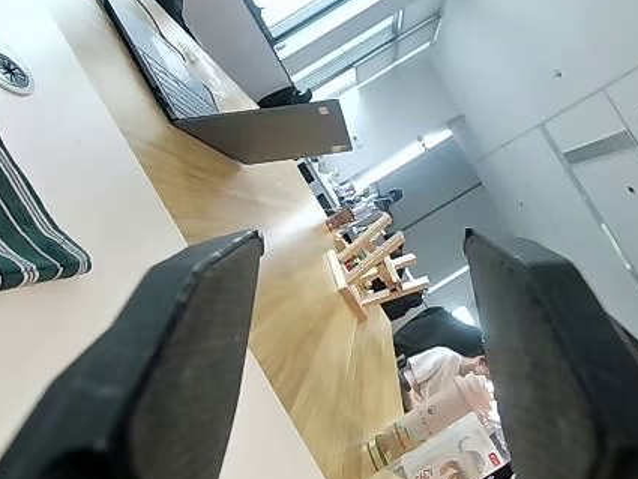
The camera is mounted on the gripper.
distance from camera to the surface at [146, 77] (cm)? 63.3 centimetres.
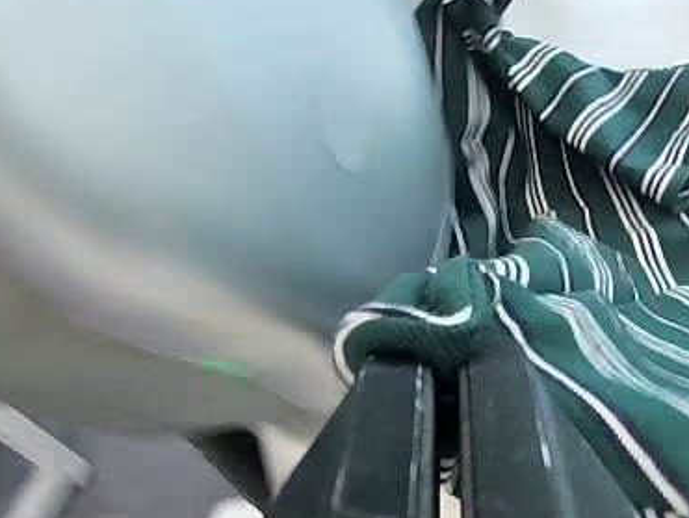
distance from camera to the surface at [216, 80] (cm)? 12.9 centimetres.
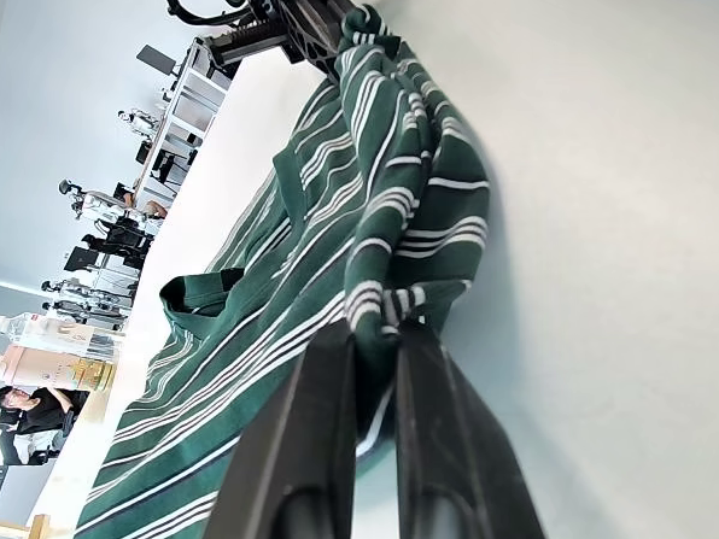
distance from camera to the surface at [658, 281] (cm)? 8.3 centimetres.
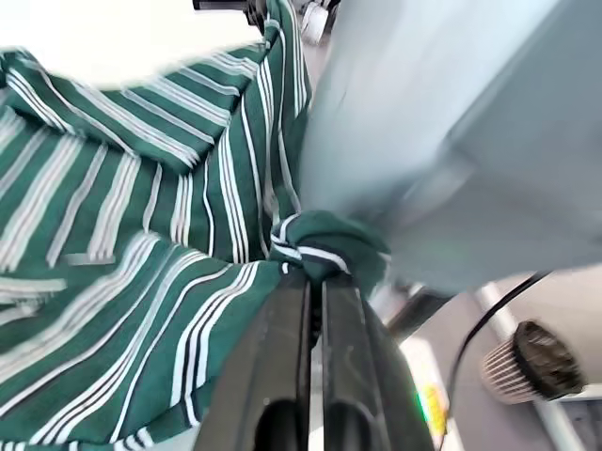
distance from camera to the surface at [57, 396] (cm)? 12.3 centimetres.
